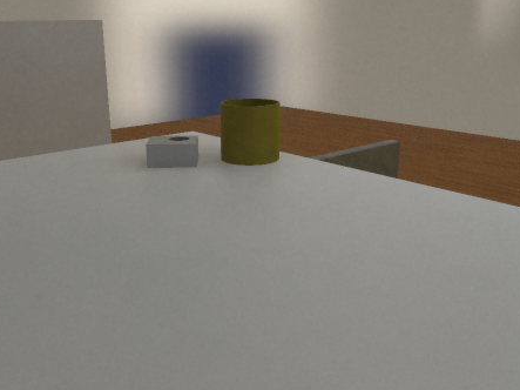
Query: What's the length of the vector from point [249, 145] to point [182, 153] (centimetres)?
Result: 8.7
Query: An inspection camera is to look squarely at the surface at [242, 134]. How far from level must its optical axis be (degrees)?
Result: 0
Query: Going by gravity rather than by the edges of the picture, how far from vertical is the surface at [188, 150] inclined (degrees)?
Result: 0
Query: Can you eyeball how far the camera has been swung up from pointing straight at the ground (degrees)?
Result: 73
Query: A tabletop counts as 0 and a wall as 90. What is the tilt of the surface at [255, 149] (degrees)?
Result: 90
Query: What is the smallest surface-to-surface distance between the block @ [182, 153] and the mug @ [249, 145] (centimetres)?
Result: 3.1
